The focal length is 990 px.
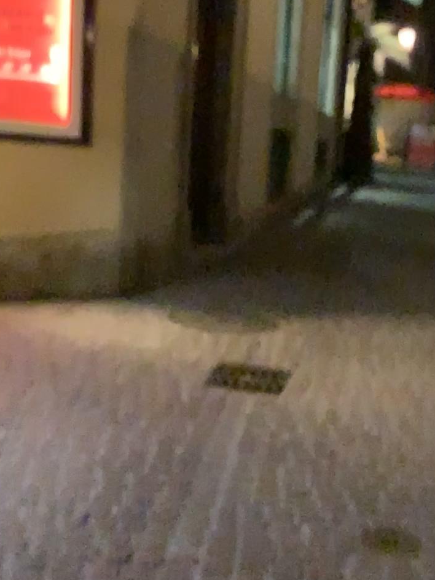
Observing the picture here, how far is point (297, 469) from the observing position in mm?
3695

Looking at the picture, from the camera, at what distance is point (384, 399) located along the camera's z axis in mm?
4610

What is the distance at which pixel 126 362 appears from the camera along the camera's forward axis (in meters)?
4.96

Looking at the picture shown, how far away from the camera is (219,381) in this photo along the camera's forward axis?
4783mm

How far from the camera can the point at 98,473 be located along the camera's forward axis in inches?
138

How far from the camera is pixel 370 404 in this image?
4534 millimetres
